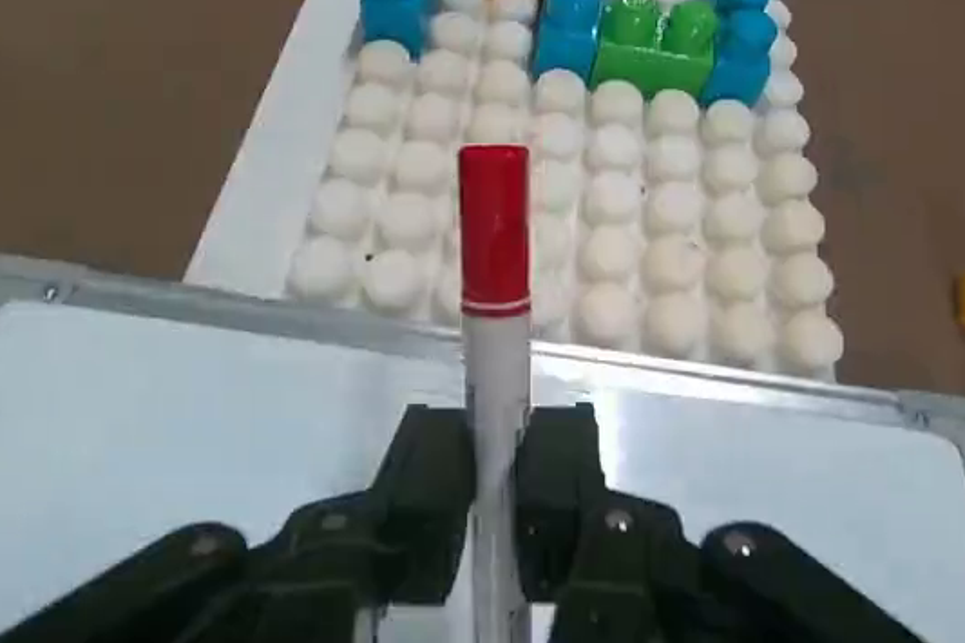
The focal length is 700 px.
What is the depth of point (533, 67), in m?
0.387
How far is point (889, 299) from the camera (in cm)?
37.6
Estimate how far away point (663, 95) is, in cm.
38.2
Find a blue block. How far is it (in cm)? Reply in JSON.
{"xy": [569, 24], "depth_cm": 36.4}
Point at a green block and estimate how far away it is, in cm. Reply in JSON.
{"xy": [654, 51], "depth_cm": 37.1}
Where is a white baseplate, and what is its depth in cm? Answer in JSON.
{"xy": [678, 229], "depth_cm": 33.7}
